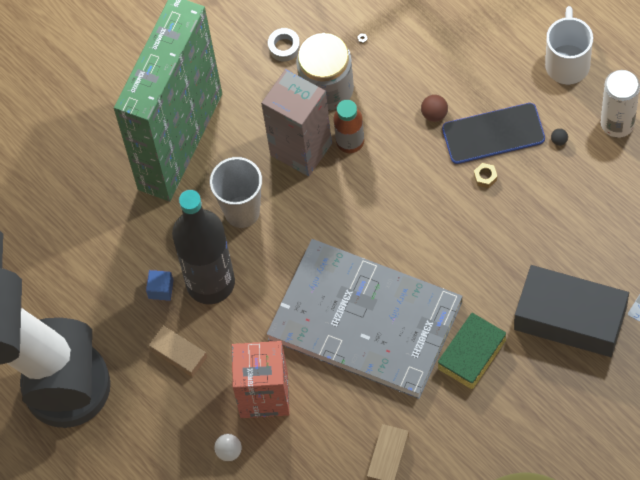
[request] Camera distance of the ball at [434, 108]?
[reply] approx. 3.82 m
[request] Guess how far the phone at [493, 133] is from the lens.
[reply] approx. 3.83 m
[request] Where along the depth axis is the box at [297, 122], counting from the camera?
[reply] approx. 3.66 m
